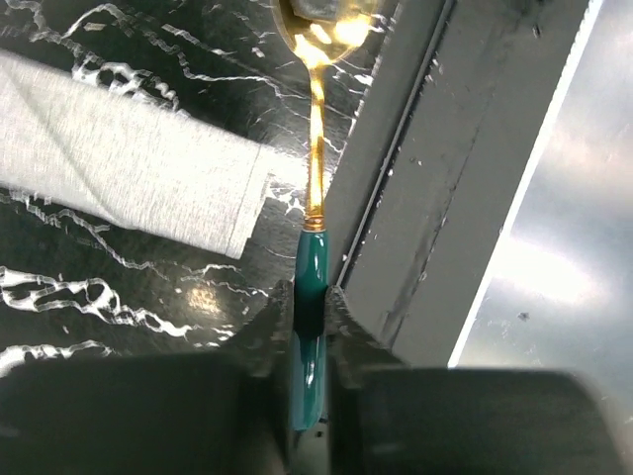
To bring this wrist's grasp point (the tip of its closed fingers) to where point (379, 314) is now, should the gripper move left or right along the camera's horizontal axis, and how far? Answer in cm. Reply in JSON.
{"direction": "right", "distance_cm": 5.5}

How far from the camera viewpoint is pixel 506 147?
0.343 meters

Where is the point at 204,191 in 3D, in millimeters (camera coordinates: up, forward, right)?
(35, 271, -80)

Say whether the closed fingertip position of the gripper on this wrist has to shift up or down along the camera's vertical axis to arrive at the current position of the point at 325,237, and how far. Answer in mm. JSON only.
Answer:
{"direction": "up", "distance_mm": 21}

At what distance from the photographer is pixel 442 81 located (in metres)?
0.326

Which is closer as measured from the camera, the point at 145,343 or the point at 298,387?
the point at 298,387

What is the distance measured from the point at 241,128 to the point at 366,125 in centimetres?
10.2

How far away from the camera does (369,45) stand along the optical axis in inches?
12.24

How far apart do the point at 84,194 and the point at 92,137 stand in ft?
0.130

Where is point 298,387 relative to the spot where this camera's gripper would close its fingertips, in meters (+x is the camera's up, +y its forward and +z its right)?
(-0.032, -0.014, -0.005)

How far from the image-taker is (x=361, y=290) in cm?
32.9

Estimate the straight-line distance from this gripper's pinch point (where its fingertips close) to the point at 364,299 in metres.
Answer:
0.189

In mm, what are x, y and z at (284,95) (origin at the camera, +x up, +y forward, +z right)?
(114, 301, -26)

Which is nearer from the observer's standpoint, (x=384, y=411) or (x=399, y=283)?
(x=384, y=411)

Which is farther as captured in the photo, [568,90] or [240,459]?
[568,90]

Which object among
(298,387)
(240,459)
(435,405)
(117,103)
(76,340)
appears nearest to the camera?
(435,405)

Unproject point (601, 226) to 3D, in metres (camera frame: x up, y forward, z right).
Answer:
(0.015, 0.374, 0.279)

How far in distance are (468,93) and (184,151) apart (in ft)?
0.789

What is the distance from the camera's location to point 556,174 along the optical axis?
14.08 inches

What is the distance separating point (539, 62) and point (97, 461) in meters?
0.418

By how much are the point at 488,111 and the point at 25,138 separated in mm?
349

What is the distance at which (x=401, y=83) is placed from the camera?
1.058ft

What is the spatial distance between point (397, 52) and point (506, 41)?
102mm

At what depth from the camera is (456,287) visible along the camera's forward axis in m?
0.346

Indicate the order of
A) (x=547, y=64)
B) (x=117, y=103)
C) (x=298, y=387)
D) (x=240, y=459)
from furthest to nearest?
1. (x=547, y=64)
2. (x=117, y=103)
3. (x=298, y=387)
4. (x=240, y=459)

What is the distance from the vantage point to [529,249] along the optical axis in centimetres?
36.0

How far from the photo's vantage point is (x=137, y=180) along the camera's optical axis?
26.3cm
